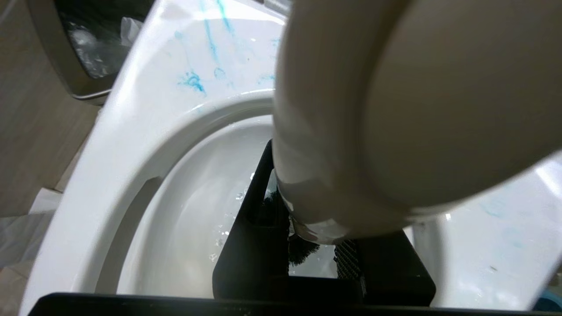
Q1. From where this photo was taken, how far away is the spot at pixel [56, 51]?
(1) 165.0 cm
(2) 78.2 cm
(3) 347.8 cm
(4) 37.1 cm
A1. 4

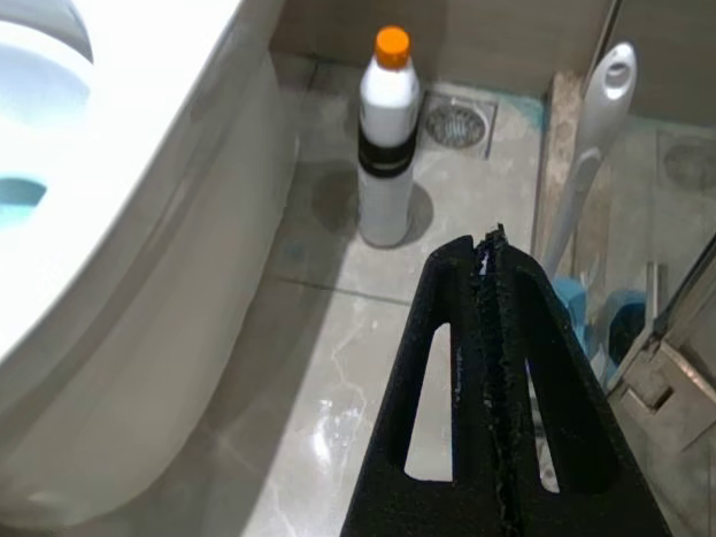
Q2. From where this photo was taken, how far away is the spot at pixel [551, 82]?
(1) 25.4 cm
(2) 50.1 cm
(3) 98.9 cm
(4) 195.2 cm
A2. 3

